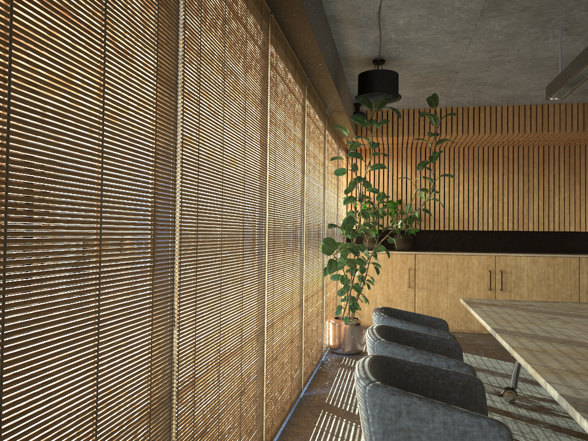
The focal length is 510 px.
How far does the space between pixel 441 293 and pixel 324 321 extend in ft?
8.86

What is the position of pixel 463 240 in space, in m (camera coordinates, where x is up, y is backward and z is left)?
(-0.35, -8.93, -2.96)

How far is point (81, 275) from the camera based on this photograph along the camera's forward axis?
1.42 meters

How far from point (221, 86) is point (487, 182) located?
7118mm

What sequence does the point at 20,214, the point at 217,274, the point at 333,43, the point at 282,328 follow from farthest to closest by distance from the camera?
the point at 333,43
the point at 282,328
the point at 217,274
the point at 20,214

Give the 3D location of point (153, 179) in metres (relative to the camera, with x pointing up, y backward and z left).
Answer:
(0.15, -1.85, 0.51)

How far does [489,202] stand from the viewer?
28.4 ft

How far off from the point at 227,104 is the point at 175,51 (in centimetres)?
64

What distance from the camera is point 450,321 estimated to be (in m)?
8.16

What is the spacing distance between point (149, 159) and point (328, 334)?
5.35m

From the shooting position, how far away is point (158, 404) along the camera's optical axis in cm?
190

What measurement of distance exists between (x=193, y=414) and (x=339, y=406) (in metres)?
2.63

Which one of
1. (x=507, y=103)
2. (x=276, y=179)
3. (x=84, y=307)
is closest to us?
(x=84, y=307)

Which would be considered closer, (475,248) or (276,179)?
(276,179)

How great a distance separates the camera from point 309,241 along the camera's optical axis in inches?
206

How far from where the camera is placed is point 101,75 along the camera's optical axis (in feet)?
4.97

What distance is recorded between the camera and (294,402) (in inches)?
178

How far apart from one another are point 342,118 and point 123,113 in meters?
5.29

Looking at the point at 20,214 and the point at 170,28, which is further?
the point at 170,28

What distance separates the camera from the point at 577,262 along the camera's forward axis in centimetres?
782

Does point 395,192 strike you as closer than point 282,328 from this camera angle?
No

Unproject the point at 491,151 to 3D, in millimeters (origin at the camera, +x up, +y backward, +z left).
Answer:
(1180, -8684, -3374)

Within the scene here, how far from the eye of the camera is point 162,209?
1.92m
